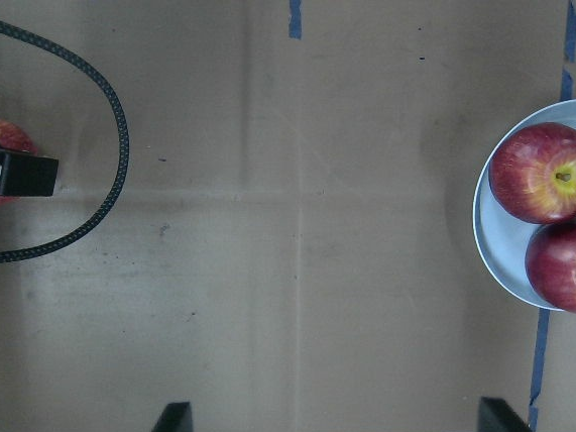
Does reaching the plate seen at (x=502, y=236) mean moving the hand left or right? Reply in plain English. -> From the hand's current position, the plate seen at (x=502, y=236) is to the right.
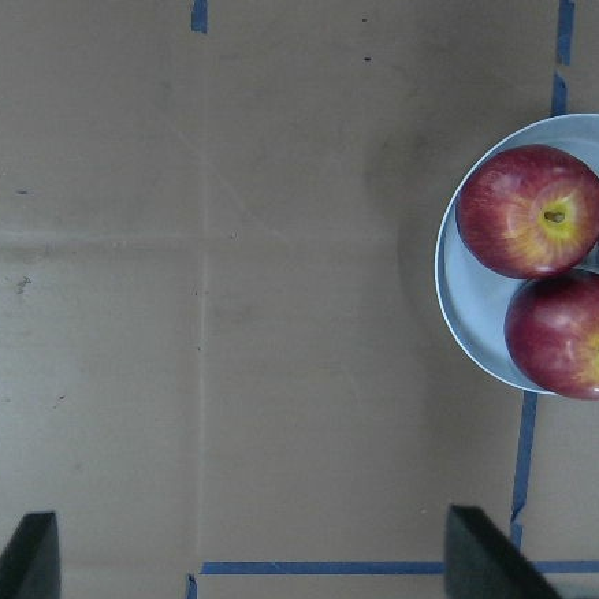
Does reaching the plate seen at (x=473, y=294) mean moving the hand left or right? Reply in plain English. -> From the hand's current position, the plate seen at (x=473, y=294) is to the right.
